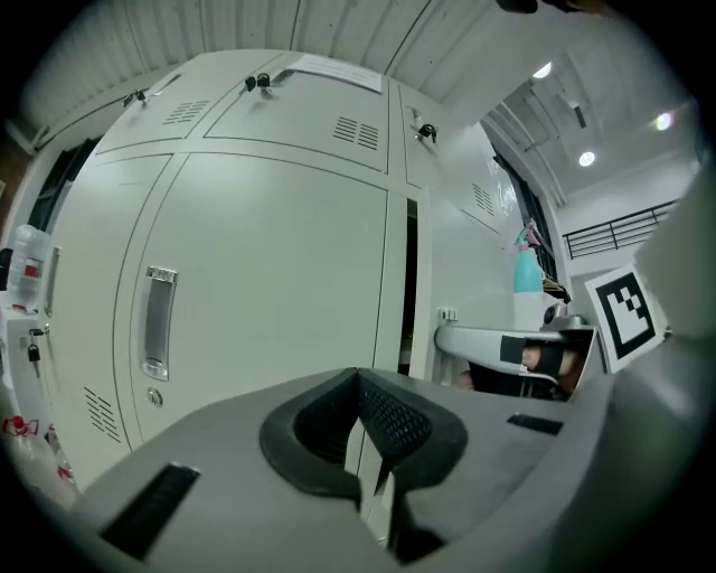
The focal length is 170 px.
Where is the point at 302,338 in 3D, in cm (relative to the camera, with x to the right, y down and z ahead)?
(-5.1, 4.8, 14.7)

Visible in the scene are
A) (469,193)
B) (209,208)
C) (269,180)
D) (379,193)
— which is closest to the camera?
(209,208)

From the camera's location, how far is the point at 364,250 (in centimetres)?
17.9

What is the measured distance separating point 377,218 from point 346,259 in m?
0.066

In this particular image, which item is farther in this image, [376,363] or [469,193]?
[469,193]

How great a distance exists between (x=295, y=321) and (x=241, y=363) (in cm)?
6.4

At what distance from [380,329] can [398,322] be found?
23mm

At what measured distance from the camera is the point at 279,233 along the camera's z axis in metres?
0.152

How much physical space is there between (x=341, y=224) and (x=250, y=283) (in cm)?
10.9

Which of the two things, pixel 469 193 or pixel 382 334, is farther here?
pixel 469 193

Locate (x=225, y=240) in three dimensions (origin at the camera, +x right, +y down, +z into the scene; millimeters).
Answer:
(-125, -44, 133)

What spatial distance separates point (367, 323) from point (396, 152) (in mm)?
260

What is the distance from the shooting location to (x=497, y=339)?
100 millimetres

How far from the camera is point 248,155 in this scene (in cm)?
14.8

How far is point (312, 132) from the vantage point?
0.587 ft

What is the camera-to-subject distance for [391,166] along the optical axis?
21.3cm

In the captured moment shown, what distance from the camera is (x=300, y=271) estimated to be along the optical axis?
154 mm

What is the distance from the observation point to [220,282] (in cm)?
12.8

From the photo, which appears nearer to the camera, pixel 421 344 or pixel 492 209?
pixel 421 344

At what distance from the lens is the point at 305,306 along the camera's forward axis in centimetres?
15.2

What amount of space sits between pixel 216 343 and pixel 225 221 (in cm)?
11.5

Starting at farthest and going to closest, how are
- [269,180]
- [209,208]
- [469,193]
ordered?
[469,193] → [269,180] → [209,208]

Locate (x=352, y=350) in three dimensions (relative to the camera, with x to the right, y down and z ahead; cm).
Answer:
(-0.5, 6.4, 16.1)
